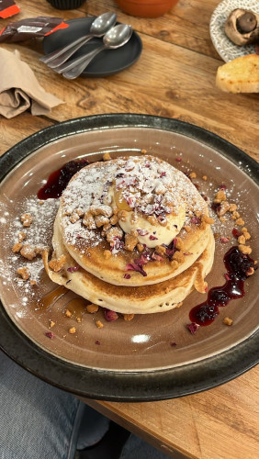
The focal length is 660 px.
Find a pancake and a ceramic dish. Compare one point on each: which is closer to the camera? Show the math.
Pancake: at (131, 295), depth ≈ 59.4 cm
Ceramic dish: at (102, 59), depth ≈ 83.2 cm
Depths: 59.4 < 83.2
Closer: pancake
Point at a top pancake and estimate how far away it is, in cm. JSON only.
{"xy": [139, 218], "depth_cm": 59.7}
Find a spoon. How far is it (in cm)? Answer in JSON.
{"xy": [79, 42], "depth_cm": 82.7}
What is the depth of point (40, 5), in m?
0.922
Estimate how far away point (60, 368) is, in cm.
55.0
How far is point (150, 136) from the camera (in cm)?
70.9
